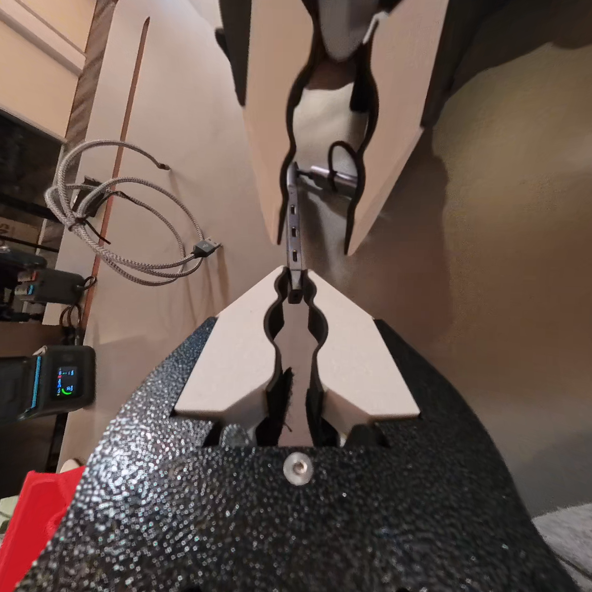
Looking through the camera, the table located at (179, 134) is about 31.3 cm away.
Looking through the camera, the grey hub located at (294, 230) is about 15.8 cm away.
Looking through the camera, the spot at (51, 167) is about 294.1 cm away.
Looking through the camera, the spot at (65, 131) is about 303.0 cm away.
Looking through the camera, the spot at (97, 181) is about 39.7 cm away.
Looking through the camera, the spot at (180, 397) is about 6.7 cm away.
